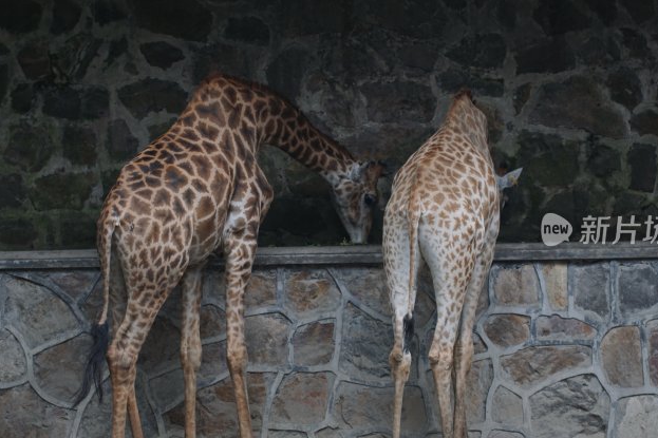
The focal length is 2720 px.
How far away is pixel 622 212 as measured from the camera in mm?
16853

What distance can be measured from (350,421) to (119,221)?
2038mm

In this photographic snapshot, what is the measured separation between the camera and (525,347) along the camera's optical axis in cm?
1430

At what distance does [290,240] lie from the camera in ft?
55.2

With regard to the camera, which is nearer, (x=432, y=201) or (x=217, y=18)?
(x=432, y=201)

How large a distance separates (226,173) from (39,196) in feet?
10.8

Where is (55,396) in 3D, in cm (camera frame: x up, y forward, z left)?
(-94, 1433, 144)

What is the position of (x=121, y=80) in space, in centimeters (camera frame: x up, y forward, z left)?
(85, 1680, 128)

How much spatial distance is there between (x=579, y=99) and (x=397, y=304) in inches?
164

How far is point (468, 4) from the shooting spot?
663 inches

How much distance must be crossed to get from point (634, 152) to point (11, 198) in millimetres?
3872

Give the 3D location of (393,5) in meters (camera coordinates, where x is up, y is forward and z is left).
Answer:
(1.32, 16.87, -0.40)

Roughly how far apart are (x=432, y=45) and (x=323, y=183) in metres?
1.09

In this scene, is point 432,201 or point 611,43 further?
point 611,43

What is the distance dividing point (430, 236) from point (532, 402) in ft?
5.63

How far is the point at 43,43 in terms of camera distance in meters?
16.8

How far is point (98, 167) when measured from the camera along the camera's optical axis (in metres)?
16.8

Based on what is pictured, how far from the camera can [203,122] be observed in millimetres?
14007

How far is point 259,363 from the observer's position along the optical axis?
14359mm

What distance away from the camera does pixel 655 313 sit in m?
14.3
